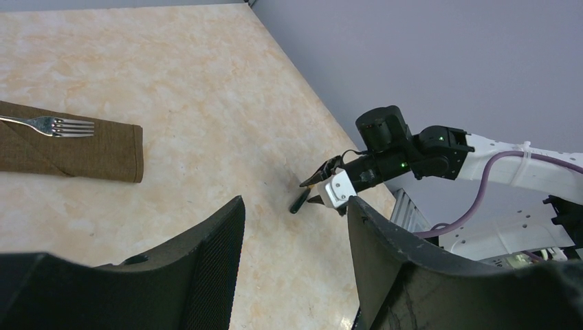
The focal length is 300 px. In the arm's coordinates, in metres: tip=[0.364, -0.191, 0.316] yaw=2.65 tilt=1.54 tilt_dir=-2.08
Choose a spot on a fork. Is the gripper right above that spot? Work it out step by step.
Fork: pixel (48, 125)
Spot straight below the gripper: (135, 309)
Offset right in the image ≈ -0.161 m
Offset up in the image ≈ 0.169 m
Image right, in the arm's axes = (cos(yaw), sin(yaw)) = (cos(2.65), sin(2.65)) = (-0.882, 0.472)
Image up, in the arm's axes = (-sin(yaw), cos(yaw)) = (-0.472, -0.882)
Move = offset right × image right + offset up × image up = -0.161 × (-0.882, 0.472) + 0.169 × (-0.472, -0.882) = (0.062, -0.225) m
Target = tip + move = (0.364, -0.191) + (0.062, -0.225) = (0.426, -0.416) m
Length of the move = √(0.062² + (-0.225)²) = 0.233 m
Lined up (within 0.02 m)? 0.233 ≥ 0.02, so no
